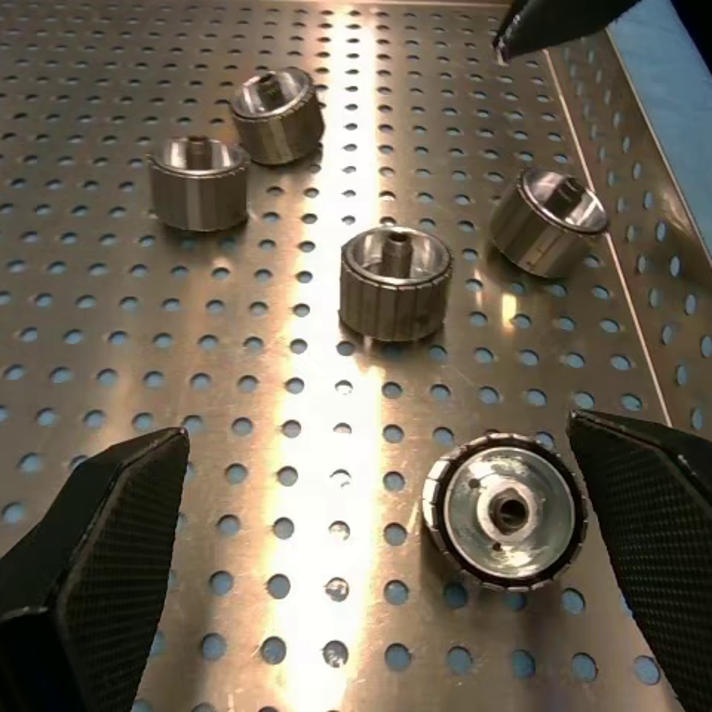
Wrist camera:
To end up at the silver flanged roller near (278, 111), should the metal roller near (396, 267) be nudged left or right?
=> Left
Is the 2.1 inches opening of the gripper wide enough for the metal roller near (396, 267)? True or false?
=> True
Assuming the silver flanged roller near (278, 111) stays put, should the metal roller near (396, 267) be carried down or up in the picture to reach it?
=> Up
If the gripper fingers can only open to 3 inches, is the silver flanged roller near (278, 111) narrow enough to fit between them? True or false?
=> True
